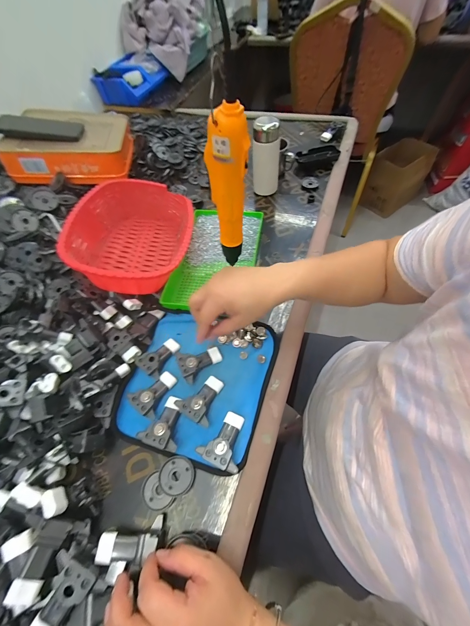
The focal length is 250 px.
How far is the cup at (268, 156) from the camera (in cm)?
55.0
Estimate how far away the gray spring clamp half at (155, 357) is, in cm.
39.0
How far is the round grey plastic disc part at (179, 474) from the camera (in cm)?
31.6
